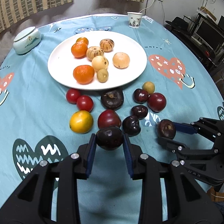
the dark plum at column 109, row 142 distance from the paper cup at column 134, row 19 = 516 mm.
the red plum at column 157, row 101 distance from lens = 191 mm.
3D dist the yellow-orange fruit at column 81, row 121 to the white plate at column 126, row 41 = 279 mm.
